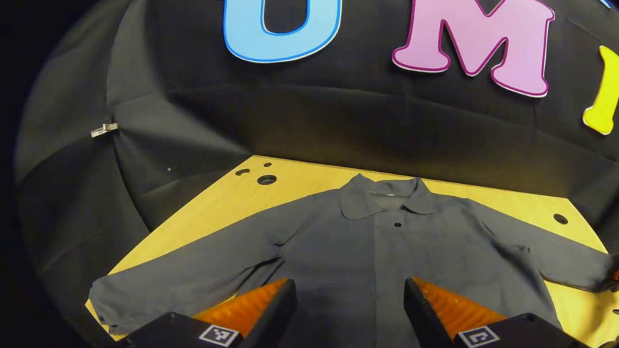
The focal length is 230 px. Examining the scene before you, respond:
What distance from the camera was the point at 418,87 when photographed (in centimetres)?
39.1

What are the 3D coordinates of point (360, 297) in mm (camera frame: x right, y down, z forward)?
(62, 190, 259)

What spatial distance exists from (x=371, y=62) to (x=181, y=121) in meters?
0.621

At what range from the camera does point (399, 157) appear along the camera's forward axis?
21.11 inches

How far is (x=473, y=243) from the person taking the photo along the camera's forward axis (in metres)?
0.308

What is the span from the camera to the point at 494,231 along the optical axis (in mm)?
304

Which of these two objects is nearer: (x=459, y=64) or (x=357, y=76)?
(x=459, y=64)

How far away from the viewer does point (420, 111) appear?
427 mm

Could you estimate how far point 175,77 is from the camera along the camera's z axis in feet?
1.899

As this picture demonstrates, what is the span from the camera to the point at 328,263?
334 mm

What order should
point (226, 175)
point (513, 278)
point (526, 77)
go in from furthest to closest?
point (226, 175)
point (526, 77)
point (513, 278)

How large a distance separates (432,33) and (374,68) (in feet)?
0.483

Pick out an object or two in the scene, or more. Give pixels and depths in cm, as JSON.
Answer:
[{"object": "dark grey collared shirt", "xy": [366, 254], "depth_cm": 34.6}, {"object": "wooden table", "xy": [210, 205], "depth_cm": 51.2}]

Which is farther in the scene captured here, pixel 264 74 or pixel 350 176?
pixel 350 176

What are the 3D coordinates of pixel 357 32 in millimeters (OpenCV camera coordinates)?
(79, -321, 362)

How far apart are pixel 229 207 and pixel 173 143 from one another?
1.284 ft

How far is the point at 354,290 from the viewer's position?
27.4 cm

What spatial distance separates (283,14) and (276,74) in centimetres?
16.8
